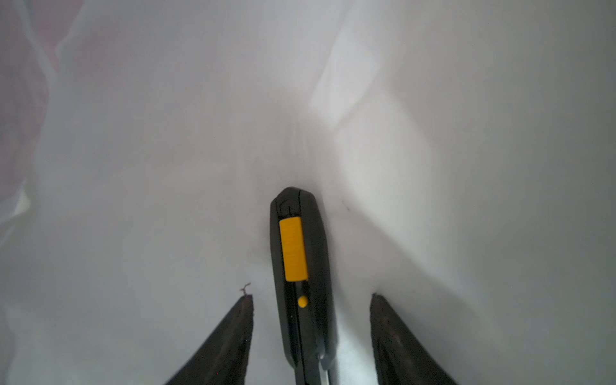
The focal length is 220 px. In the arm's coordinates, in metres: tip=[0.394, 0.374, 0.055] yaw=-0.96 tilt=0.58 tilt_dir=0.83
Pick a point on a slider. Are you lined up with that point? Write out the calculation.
Slider: pixel (292, 247)
Going straight down, the gripper lands at: (315, 295)
Error right in the picture ≈ -0.012 m
Error up in the picture ≈ 0.023 m
Picture right, in the arm's axes = (cos(yaw), sin(yaw)) = (cos(-0.96), sin(-0.96)) = (0.574, -0.819)
Picture up, in the arm's axes = (-sin(yaw), cos(yaw)) = (0.819, 0.574)
Move = error right · picture right + error up · picture up = -0.012 · (0.574, -0.819) + 0.023 · (0.819, 0.574) = (0.012, 0.023) m
Goal = tip + move = (0.394, 0.374) + (0.012, 0.023) = (0.406, 0.397) m
Length of the move = √(0.012² + 0.023²) = 0.026 m
Lined up (within 0.02 m)? 0.026 ≥ 0.02, so no
